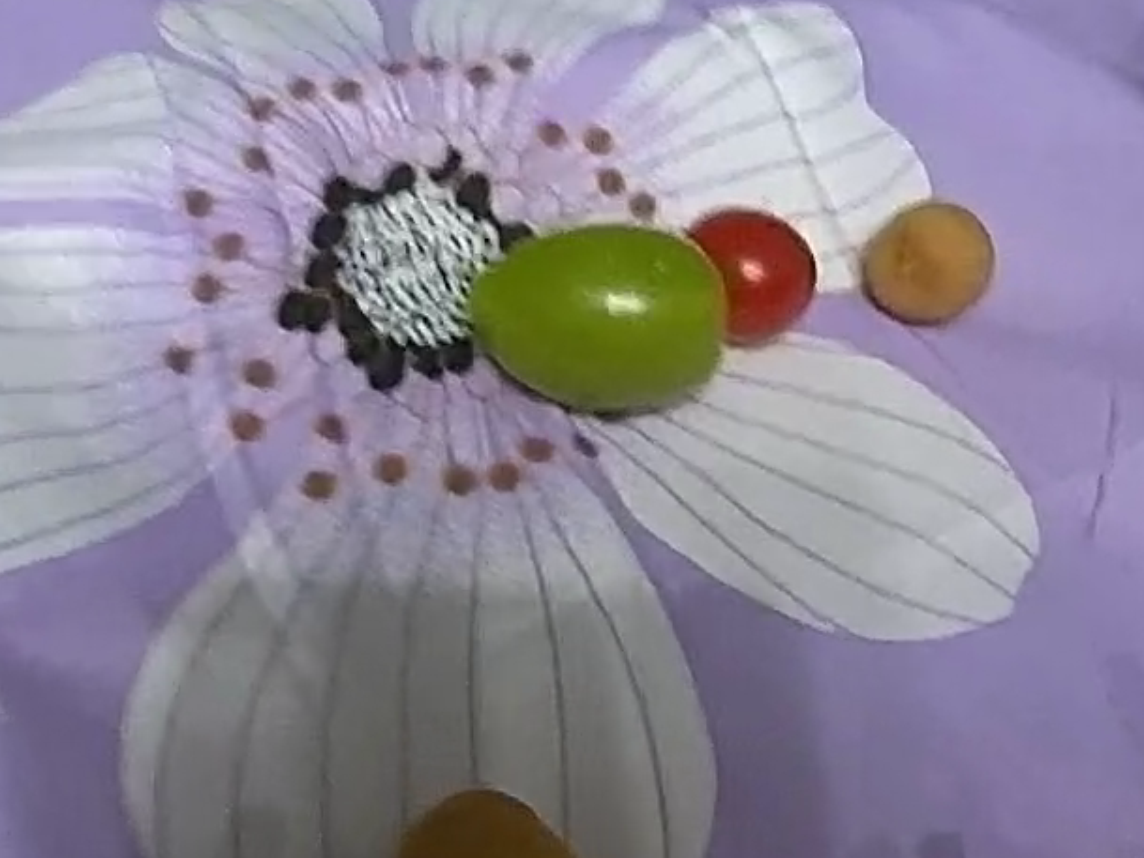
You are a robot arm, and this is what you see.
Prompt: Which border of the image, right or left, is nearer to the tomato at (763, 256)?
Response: right

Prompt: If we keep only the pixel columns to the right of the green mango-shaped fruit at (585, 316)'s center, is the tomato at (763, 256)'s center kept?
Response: yes

